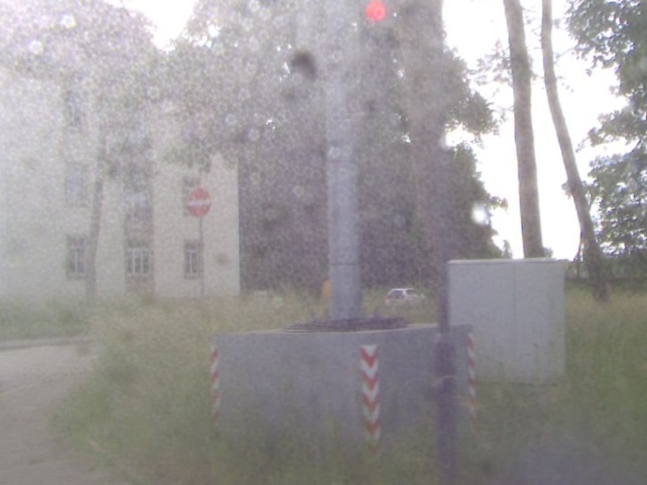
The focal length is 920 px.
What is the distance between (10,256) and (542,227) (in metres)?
32.6

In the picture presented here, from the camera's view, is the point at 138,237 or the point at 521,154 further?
the point at 138,237

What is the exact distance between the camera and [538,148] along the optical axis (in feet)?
59.0

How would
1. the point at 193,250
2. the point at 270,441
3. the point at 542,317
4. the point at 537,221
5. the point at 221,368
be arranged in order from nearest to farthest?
the point at 270,441 < the point at 221,368 < the point at 542,317 < the point at 537,221 < the point at 193,250

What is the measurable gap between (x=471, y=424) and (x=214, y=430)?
6.07 feet

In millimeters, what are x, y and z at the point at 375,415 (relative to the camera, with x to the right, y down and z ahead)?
(337, 1061, 5781)

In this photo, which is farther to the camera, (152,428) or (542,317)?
(542,317)

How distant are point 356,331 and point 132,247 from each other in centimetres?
4547

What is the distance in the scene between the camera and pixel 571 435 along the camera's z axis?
16.6 ft

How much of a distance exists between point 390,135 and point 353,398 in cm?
1370

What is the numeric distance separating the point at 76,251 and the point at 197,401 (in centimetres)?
4262

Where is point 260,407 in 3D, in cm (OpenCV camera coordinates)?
(-42, 109, 630)

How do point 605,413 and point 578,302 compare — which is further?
point 578,302

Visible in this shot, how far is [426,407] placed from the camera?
5143 mm

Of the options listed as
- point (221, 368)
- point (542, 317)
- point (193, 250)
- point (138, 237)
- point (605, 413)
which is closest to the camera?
point (605, 413)

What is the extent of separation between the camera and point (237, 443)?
20.5 ft

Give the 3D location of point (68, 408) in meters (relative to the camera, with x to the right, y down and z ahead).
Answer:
(-2.81, 1.80, 10.46)

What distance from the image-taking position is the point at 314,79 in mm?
7043

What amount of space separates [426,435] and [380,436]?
559 mm

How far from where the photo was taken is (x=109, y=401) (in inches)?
374

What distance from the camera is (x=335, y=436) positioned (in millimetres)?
5630

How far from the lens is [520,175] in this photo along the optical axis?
1786cm

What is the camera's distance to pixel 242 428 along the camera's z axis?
625cm
